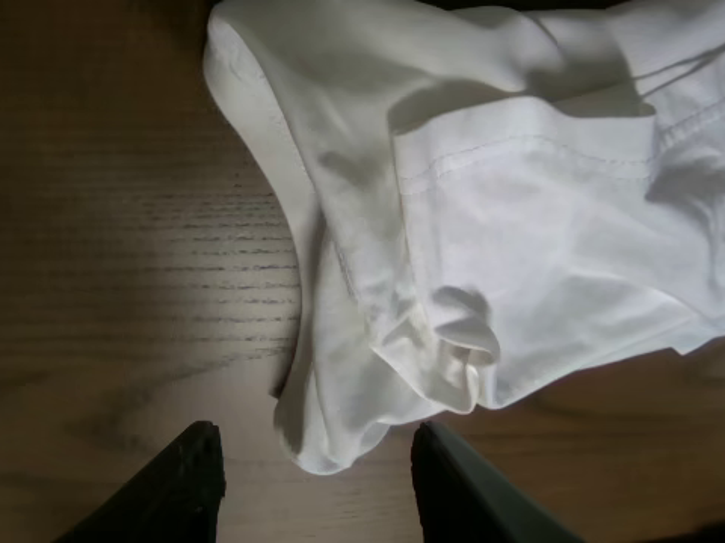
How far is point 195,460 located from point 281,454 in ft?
0.596

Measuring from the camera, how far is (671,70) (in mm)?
184

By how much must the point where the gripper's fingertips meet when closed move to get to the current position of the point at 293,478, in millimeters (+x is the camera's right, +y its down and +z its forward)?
(-27, 75, 159)

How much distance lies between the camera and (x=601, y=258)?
7.90 inches

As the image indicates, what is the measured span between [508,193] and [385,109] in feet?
0.175

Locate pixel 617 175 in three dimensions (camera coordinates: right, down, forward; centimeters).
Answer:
(9.1, -3.4, 18.4)

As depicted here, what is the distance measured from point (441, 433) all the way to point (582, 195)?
13.0 centimetres

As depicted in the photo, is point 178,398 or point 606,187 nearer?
point 606,187

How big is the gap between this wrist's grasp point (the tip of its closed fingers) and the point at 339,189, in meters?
0.088

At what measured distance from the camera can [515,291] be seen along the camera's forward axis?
0.201 meters

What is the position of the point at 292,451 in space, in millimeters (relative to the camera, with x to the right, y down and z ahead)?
(-34, 86, 231)

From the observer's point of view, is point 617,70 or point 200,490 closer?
point 200,490

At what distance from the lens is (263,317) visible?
8.02 inches

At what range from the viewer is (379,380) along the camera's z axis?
0.674 feet

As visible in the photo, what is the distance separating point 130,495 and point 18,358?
165mm

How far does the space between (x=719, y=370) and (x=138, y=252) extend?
311mm

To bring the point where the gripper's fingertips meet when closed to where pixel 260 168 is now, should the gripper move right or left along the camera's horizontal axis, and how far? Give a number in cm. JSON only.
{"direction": "left", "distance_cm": 2.8}

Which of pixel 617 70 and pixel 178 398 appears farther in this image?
pixel 178 398

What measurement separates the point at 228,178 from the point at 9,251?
8.4cm

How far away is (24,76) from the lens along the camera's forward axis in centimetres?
14.3

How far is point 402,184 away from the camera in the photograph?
0.166 meters

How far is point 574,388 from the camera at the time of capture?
0.269 metres

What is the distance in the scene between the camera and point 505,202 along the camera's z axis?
0.585ft

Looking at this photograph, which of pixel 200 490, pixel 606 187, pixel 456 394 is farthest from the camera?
pixel 456 394

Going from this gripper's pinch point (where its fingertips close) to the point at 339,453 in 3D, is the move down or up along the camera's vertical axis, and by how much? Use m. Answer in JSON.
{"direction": "down", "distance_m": 0.049}

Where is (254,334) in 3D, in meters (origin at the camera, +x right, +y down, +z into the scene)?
(-0.046, 0.027, 0.207)

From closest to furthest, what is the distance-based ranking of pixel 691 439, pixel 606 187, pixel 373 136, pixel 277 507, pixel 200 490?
pixel 200 490
pixel 373 136
pixel 606 187
pixel 277 507
pixel 691 439
